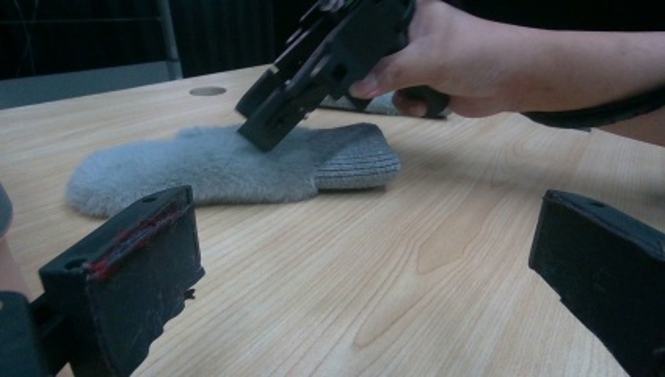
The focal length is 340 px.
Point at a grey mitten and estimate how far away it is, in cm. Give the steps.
Location: (336, 159)
Endpoints: (71, 178), (394, 152)
Span in pixels = √((394 - 71)² + (178 - 152)²) = 324 px
Physical span ≈ 21.8 cm
Depth = focal length · physical span / span in pixels = 340 · 21.8 / 324 = 22.9 cm
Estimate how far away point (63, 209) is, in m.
0.223
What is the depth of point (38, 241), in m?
0.195
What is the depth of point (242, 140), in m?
0.247
